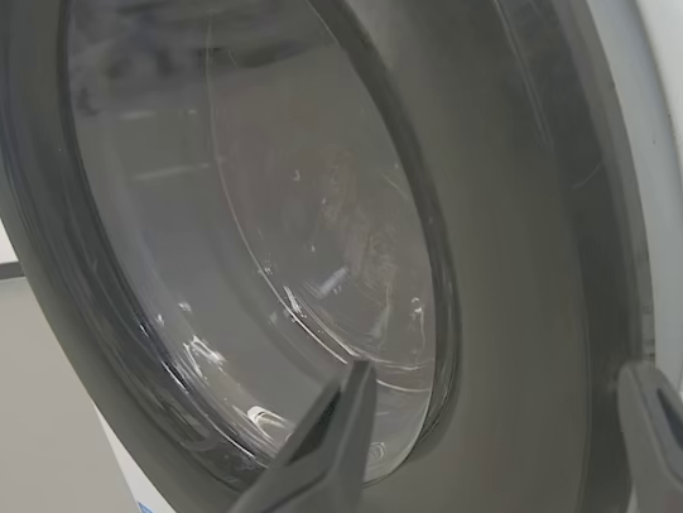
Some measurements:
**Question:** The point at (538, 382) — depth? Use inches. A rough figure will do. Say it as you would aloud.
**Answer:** six inches

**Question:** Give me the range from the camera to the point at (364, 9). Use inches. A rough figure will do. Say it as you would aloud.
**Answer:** seven inches

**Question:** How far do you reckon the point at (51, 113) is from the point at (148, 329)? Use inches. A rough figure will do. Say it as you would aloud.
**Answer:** six inches

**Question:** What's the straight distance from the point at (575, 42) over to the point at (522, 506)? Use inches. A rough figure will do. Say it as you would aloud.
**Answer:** five inches

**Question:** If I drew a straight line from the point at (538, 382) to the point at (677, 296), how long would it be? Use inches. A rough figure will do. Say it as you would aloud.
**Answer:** two inches

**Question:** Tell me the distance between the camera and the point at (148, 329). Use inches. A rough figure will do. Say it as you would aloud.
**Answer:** seventeen inches

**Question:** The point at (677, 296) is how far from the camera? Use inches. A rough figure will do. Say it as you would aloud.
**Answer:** six inches

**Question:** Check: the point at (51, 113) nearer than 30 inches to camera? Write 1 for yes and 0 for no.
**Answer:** 1

